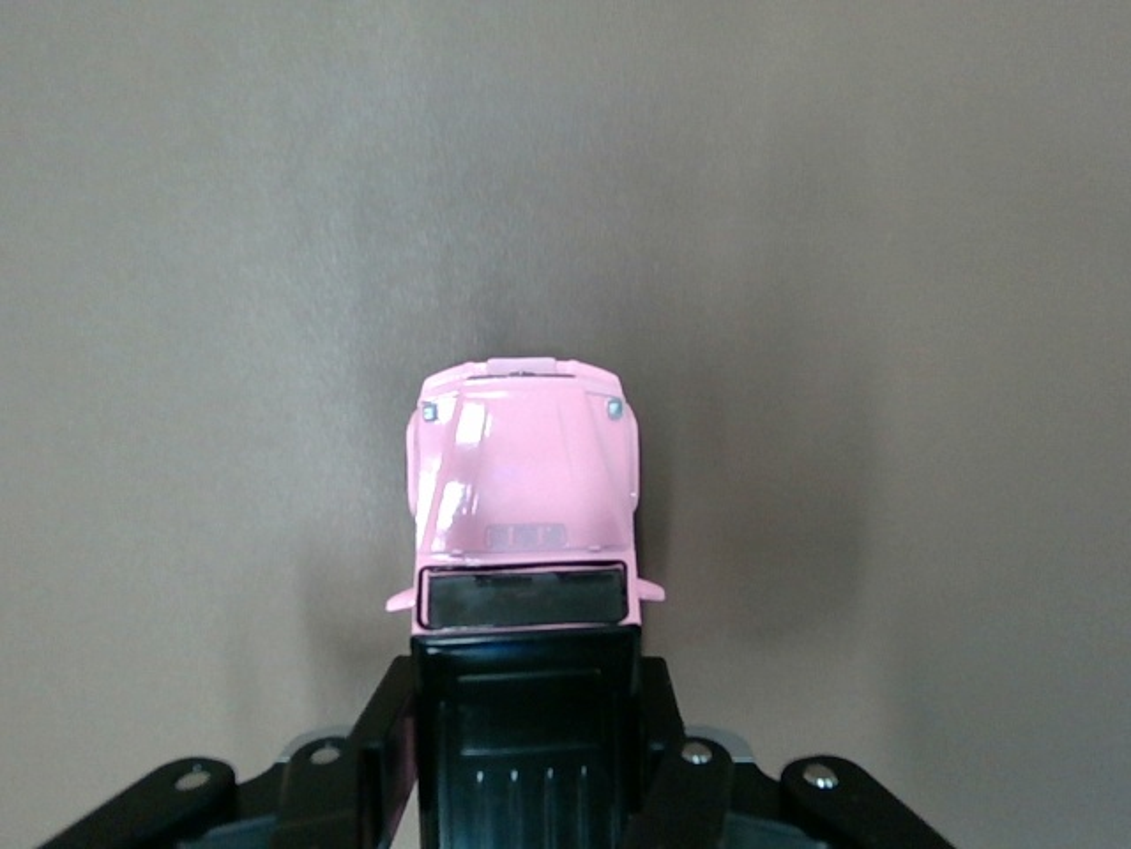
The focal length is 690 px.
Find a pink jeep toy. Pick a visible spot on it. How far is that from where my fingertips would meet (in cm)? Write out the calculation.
Where the fingertips would meet: at (527, 691), depth: about 16.4 cm
Pink jeep toy: at (523, 450), depth: about 13.5 cm
Forward = object depth - fingertip depth = 13.5 - 16.4 = -2.9 cm
Right of the fingertips: about 0.1 cm
Down from the fingertips: about -5.9 cm
Distance = sqrt(forward^2 + right^2 + down^2) = sqrt((-2.9)^2 + 0.1^2 + (-5.9)^2) = 6.6 cm
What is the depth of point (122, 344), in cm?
16.3
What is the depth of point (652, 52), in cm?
16.7
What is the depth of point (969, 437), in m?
0.18
